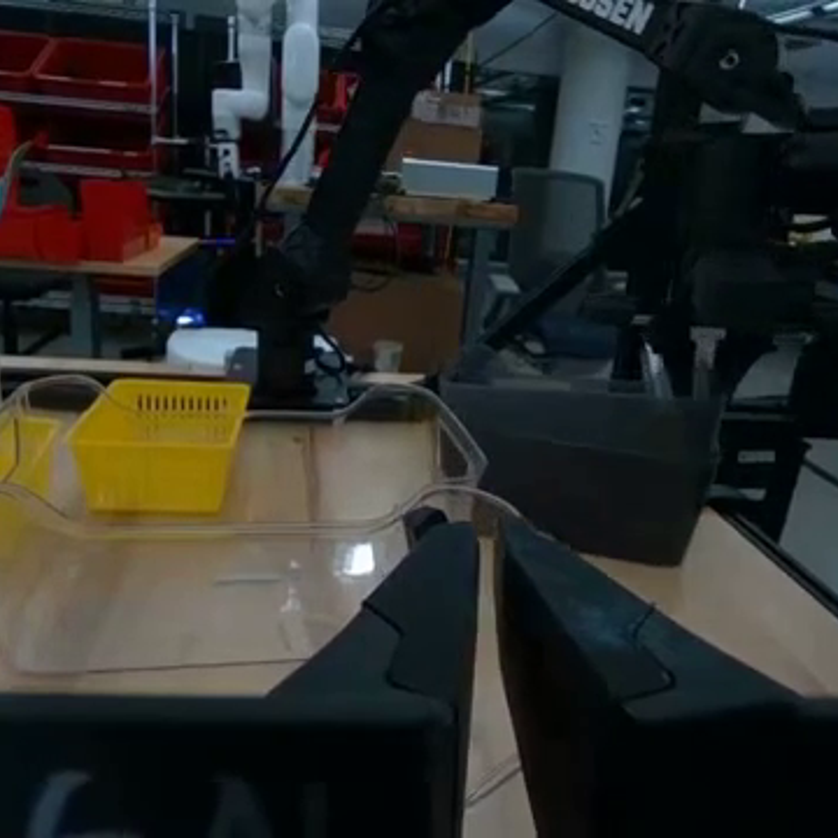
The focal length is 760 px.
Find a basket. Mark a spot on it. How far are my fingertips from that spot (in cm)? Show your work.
Where the fingertips would meet: at (496, 557), depth ≈ 11.0 cm
Basket: at (166, 445), depth ≈ 54.2 cm
Ahead = object depth − fingertip depth = 54.2 − 11.0 = 43.2 cm
Right of the fingertips ≈ -19.7 cm
Down from the fingertips ≈ -0.5 cm
Distance = √(ahead² + right² + down²) = √(43.2² + (-19.7)² + (-0.5)²) = 47.5 cm
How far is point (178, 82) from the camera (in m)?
3.554
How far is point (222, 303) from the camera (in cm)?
309.4
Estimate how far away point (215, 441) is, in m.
0.643
